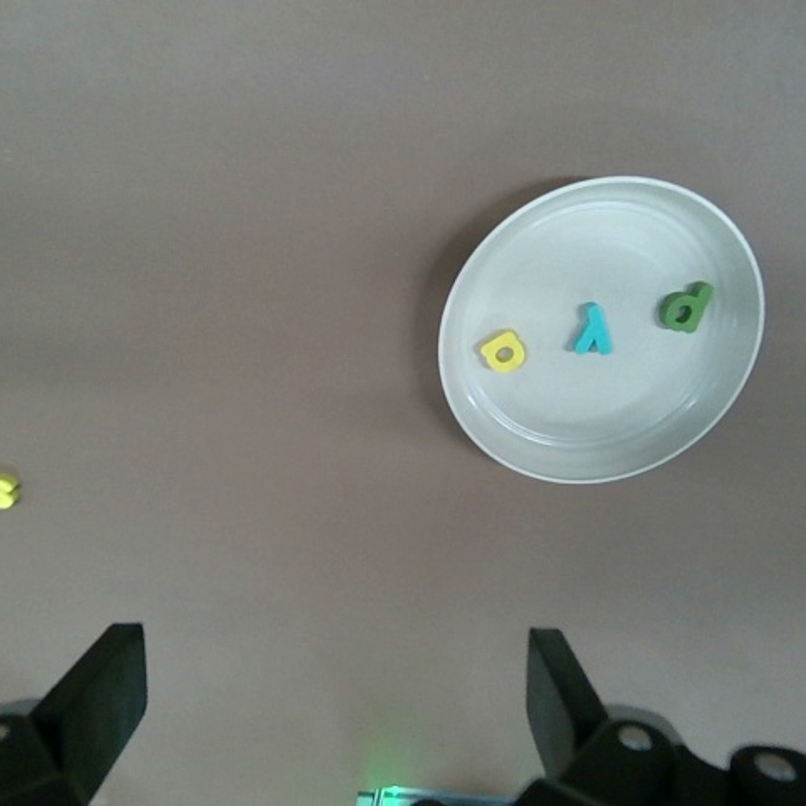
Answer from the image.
Could you tell me whether the beige plate would fit into a gap 0.083 m wide? (yes/no)
no
How far is the beige plate from where the picture was taken?
0.440 m
